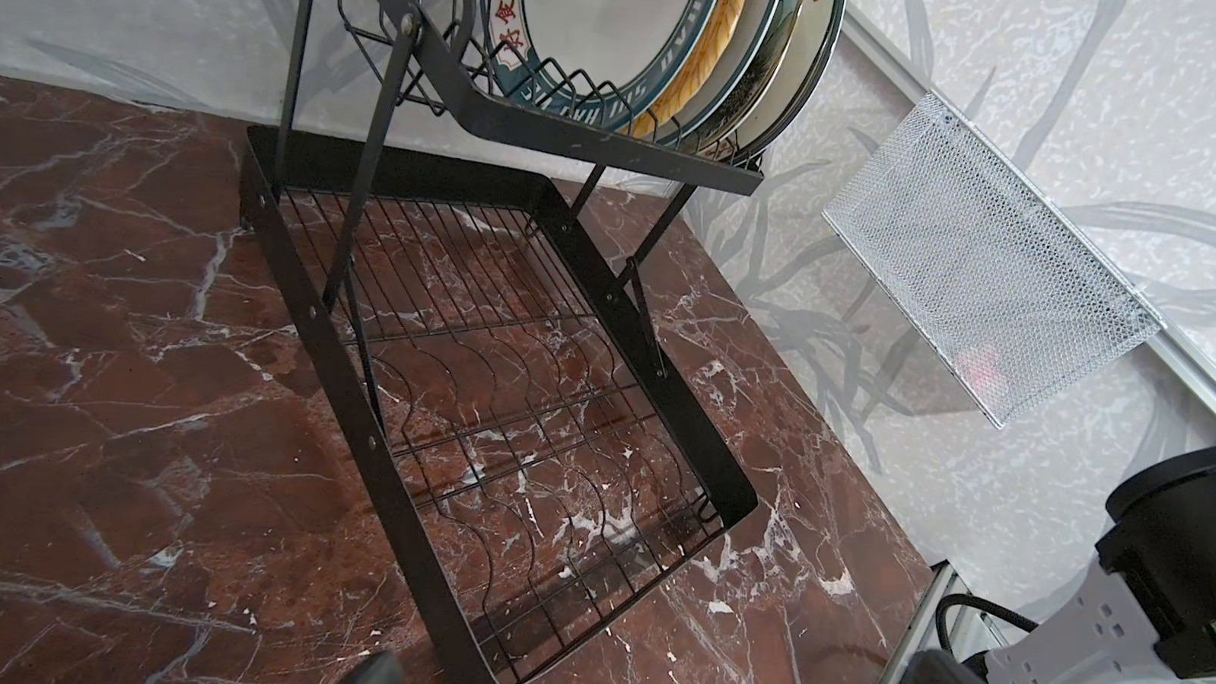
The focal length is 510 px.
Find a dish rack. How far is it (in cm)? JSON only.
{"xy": [548, 464], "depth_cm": 44.3}
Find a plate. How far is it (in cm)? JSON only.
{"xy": [654, 119], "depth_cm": 30.3}
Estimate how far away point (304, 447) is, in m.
0.336
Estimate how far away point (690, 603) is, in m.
0.448
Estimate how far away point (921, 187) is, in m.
0.691
